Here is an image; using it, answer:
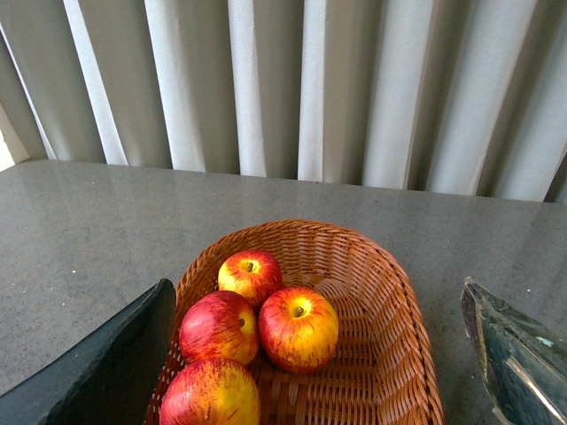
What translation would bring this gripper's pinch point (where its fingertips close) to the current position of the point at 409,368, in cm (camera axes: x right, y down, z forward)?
(9.4, 10.1, 18.3)

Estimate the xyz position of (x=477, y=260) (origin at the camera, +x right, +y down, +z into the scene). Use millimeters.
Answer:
(277, 61, 498)

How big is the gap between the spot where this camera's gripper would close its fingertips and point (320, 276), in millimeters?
353

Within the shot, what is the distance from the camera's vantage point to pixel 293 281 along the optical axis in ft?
1.453

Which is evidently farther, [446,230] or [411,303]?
[446,230]

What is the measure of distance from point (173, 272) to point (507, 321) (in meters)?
0.450

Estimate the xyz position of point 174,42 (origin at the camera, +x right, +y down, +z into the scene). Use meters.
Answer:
(-0.179, -0.290, 0.583)

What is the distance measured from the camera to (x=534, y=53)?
0.546 meters

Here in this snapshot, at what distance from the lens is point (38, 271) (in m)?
0.484

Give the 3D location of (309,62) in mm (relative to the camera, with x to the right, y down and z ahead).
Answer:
(44, -253, 574)

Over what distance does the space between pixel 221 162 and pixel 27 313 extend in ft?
1.456

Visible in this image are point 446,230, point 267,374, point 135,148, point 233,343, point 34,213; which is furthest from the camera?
point 135,148

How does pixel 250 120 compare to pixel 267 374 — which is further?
pixel 250 120

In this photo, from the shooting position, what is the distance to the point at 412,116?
60.0 centimetres

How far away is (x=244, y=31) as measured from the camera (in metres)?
0.560

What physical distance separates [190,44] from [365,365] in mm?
558

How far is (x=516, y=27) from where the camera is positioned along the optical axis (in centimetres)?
49.9

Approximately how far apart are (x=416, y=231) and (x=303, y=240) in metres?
0.215

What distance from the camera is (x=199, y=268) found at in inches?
15.22

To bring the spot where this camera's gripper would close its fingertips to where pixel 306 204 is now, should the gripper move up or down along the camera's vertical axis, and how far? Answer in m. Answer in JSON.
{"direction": "up", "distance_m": 0.045}

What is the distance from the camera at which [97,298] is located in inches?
17.23

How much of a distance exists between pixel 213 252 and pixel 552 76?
0.583 m

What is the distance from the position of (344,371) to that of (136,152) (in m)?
0.619

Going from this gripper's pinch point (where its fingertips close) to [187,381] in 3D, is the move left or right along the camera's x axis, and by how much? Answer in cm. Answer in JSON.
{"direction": "left", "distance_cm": 7.6}

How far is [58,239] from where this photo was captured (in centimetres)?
54.8

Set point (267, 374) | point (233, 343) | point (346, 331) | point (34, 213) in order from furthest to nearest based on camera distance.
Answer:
point (34, 213), point (346, 331), point (267, 374), point (233, 343)

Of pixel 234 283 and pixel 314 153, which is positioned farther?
pixel 314 153
